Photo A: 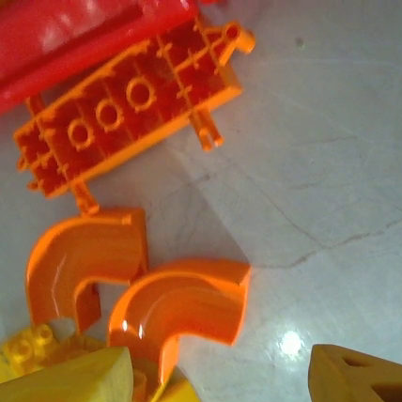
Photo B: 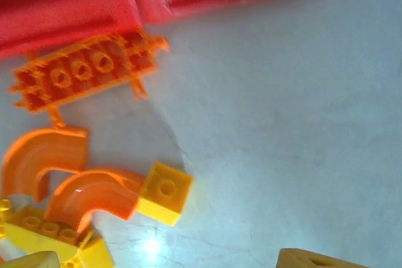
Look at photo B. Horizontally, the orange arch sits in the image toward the left.
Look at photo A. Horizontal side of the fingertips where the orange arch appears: left
